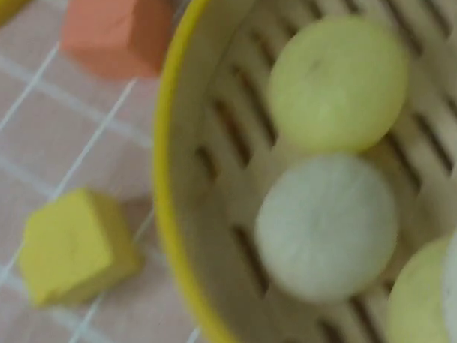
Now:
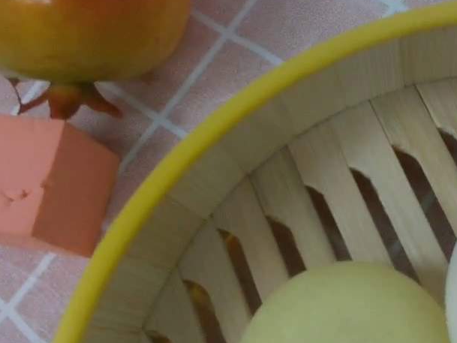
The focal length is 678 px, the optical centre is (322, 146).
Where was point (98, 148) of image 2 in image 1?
[158, 0]
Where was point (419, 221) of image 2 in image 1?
[382, 5]
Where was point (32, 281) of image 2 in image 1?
[123, 98]
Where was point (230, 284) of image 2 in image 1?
[261, 64]
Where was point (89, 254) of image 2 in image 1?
[161, 73]
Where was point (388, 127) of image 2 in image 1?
out of view
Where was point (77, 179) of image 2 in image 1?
[148, 18]
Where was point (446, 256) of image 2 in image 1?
[402, 26]
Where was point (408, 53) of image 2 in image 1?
out of view
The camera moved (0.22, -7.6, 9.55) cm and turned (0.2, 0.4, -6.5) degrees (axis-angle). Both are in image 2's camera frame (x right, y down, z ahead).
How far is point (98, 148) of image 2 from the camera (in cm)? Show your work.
Match in image 1: (158, 0)
Lens distortion: small
Without the rotation = (158, 0) rotated by (-0.2, -0.4, 6.5) degrees = (171, -16)
Disparity in y = -16 − 148 = -164 px
Pixels from centre = -16 − 146 = -162 px
Depth = (focal length × move down − pixels from centre × move ahead) / disparity = (678 × (-7.6) − (-162) × 9.55) / (-164) = (-5152.8 − (-1547.1)) / (-164) = -3605.7 / (-164) = 22.0 cm
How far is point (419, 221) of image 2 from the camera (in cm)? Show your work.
Match in image 1: (382, 5)
Lens distortion: small
Without the rotation = (382, 5) rotated by (-0.2, -0.4, 6.5) degrees = (393, 15)
Disparity in y = 15 − 221 = -206 px
Pixels from centre = 15 − 146 = -131 px
Depth = (focal length × move down − pixels from centre × move ahead) / disparity = (678 × (-7.6) − (-131) × 9.55) / (-206) = (-5152.8 − (-1251.05)) / (-206) = -3901.75 / (-206) = 18.9 cm
